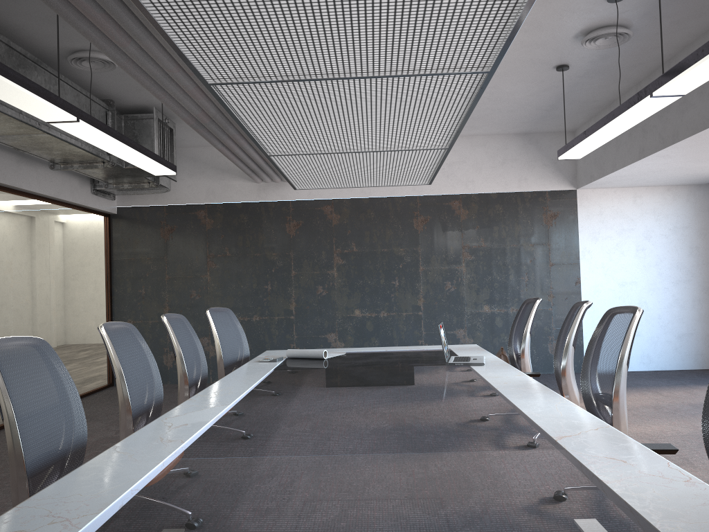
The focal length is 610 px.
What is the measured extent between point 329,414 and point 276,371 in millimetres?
1513

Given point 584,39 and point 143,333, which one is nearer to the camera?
point 584,39

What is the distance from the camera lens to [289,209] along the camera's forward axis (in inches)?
342

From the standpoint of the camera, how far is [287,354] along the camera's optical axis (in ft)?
16.3

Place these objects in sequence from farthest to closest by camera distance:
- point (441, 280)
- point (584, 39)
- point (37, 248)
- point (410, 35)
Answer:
point (441, 280) > point (37, 248) > point (584, 39) > point (410, 35)

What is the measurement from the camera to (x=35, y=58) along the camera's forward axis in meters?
4.99

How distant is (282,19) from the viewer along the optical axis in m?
2.27

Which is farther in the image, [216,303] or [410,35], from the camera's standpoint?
[216,303]

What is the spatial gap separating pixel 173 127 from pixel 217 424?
5424mm

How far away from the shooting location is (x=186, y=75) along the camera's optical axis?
4311 mm

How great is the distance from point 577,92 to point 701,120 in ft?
5.55

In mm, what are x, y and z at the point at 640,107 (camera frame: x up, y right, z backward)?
(1066, 1924, -4136)

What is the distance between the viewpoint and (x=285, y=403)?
120 inches

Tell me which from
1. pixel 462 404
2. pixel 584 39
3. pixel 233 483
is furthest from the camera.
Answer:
pixel 584 39

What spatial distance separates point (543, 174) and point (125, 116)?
5.49m

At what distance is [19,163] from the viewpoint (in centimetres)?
638

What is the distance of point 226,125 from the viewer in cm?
556

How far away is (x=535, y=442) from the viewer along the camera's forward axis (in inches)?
85.8

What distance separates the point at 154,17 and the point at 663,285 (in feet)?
26.6

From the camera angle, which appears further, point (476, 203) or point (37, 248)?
point (476, 203)

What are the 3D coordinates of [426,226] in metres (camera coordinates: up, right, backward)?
(0.55, 1.01, -8.61)

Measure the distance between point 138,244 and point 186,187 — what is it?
1.07m

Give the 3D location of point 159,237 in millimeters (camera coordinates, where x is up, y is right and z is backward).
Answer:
(409, -2772, -8733)
